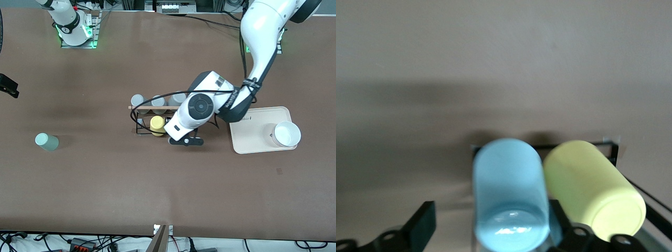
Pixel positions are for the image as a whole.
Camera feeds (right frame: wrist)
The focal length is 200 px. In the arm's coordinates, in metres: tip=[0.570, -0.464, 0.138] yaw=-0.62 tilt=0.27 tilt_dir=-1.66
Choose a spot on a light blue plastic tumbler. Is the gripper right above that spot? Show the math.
Light blue plastic tumbler: pixel (509, 197)
Where the gripper would land: (492, 205)
Error right in the picture ≈ 0.013 m
Error up in the picture ≈ 0.009 m
Picture right, in the arm's axes = (cos(yaw), sin(yaw)) = (cos(-0.62), sin(-0.62)) = (0.814, -0.581)
Picture up, in the arm's axes = (-sin(yaw), cos(yaw)) = (0.581, 0.814)
Move = error right × picture right + error up × picture up = 0.013 × (0.814, -0.581) + 0.009 × (0.581, 0.814) = (0.016, 0.000) m
Goal = tip + move = (0.570, -0.464) + (0.016, 0.000) = (0.586, -0.464) m
Length of the move = √(0.016² + 0.000²) = 0.016 m
Lined up (within 0.02 m)? 0.016 < 0.02, so yes
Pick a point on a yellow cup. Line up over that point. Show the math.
Yellow cup: pixel (593, 192)
Where the gripper would land: (492, 205)
Error right in the picture ≈ 0.084 m
Error up in the picture ≈ 0.005 m
Picture right, in the arm's axes = (cos(yaw), sin(yaw)) = (cos(-0.62), sin(-0.62)) = (0.814, -0.581)
Picture up, in the arm's axes = (-sin(yaw), cos(yaw)) = (0.581, 0.814)
Move = error right × picture right + error up × picture up = 0.084 × (0.814, -0.581) + 0.005 × (0.581, 0.814) = (0.071, -0.045) m
Goal = tip + move = (0.570, -0.464) + (0.071, -0.045) = (0.641, -0.509) m
Length of the move = √(0.071² + (-0.045)²) = 0.084 m
Lined up already (within 0.02 m)? 0.084 ≥ 0.02, so no
